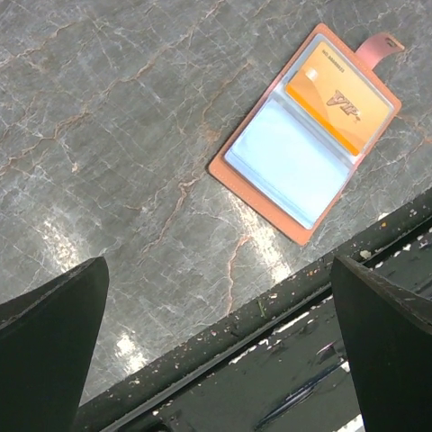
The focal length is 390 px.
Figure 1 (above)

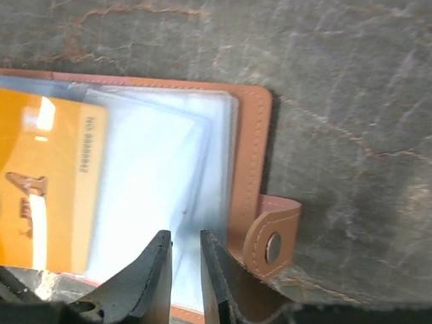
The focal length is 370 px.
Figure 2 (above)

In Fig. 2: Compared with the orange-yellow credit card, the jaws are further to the right in the image.
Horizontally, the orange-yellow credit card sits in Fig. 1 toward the right.
